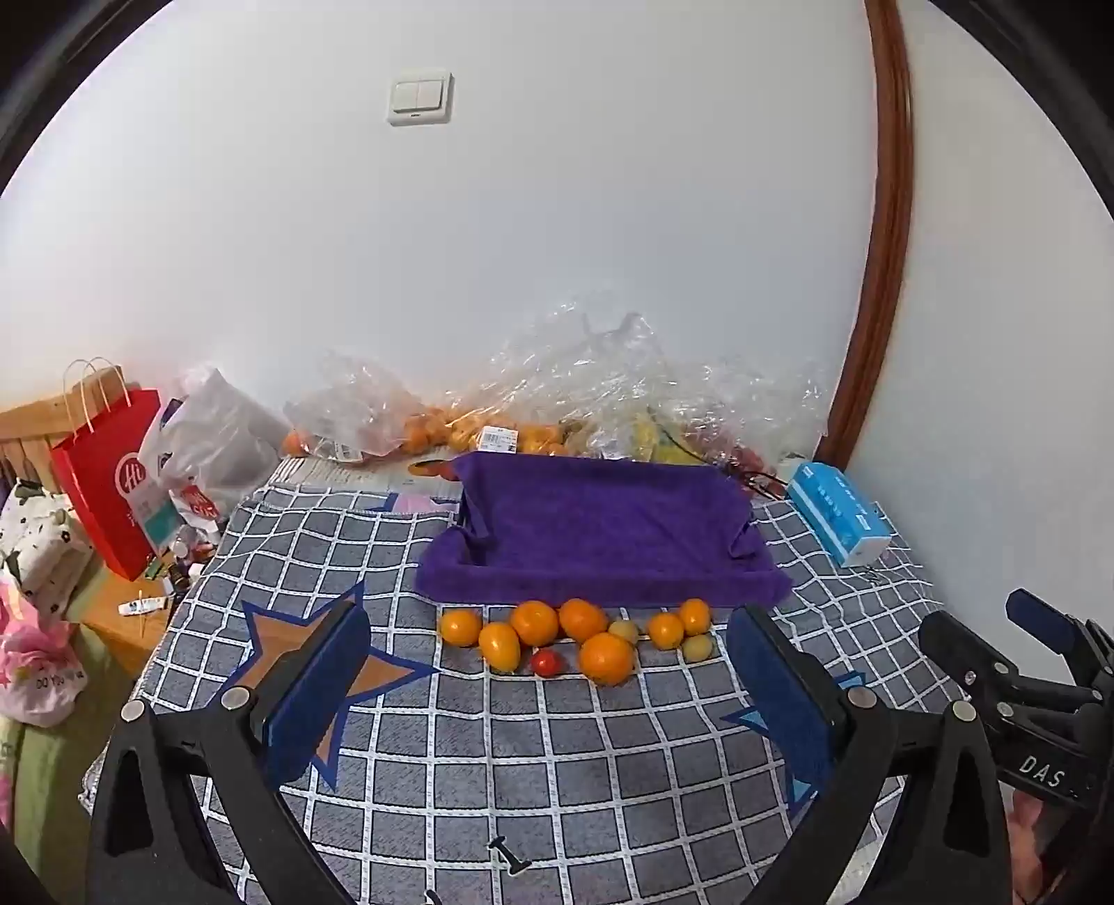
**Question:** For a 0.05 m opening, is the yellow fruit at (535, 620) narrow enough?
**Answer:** Yes.

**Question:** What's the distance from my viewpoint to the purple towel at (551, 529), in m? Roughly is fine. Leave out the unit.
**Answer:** 0.47

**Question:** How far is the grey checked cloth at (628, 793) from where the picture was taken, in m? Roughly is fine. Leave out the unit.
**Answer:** 0.23

